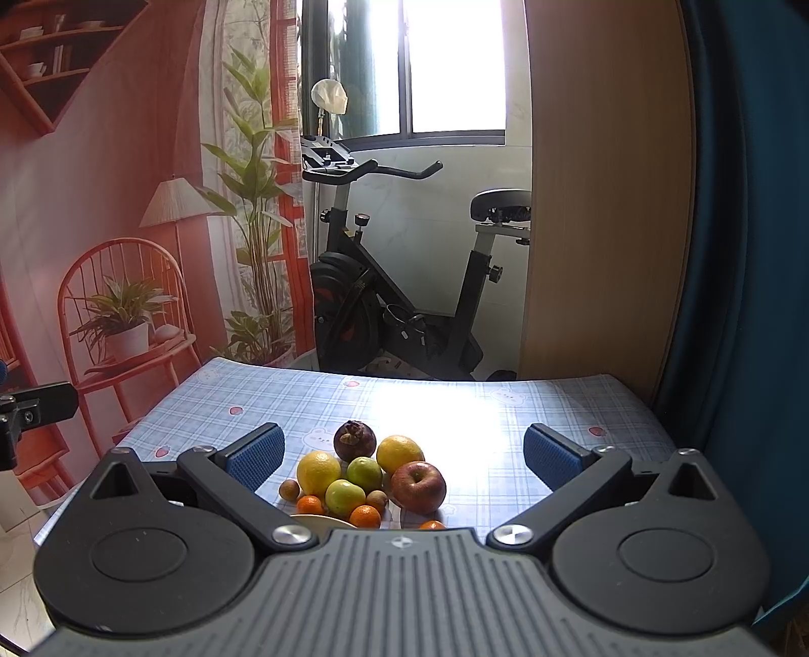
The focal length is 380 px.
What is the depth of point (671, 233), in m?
0.533
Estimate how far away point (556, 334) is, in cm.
73.4
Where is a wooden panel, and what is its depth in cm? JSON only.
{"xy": [607, 201], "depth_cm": 58.5}
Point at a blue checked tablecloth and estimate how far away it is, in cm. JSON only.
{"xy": [485, 404], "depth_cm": 63.2}
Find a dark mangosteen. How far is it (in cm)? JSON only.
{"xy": [355, 441], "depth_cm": 48.6}
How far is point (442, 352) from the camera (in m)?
1.318
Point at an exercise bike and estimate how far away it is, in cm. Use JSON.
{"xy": [346, 301], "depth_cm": 143.6}
